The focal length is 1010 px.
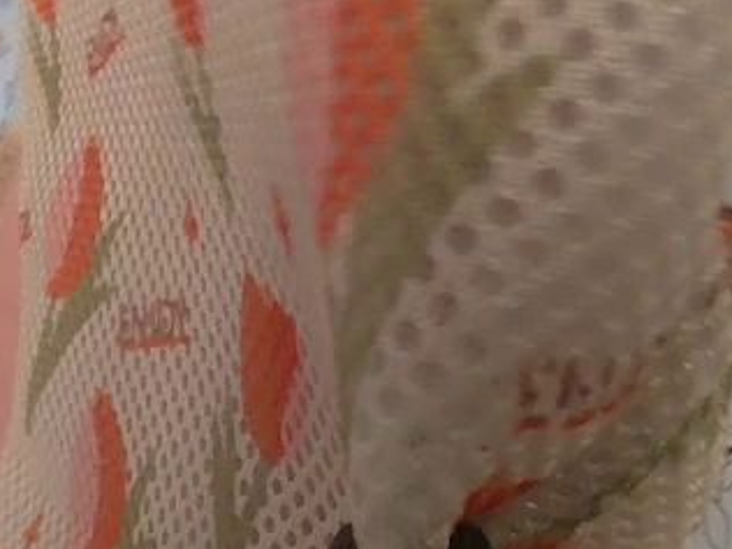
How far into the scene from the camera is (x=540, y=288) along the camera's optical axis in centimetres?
7.8

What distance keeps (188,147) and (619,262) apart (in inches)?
2.90

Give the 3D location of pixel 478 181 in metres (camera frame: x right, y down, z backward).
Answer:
(0.009, -0.007, -0.078)

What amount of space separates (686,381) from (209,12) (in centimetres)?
6.4

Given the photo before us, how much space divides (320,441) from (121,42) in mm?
68

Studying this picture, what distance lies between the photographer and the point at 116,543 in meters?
0.14

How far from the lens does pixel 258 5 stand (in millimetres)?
95

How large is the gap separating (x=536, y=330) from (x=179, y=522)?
72mm

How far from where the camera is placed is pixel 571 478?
0.295ft

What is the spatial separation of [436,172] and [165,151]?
0.07 metres

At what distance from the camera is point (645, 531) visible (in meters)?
0.10

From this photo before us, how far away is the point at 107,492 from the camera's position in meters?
0.15

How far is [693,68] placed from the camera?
2.92 inches

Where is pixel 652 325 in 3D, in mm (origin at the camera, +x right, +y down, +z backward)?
(23, 4, -80)

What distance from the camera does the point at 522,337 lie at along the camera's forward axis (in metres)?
0.08

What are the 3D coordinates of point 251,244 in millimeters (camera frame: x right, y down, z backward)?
(-14, -4, -121)

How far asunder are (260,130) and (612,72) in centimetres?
4.0

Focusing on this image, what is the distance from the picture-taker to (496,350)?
80 mm
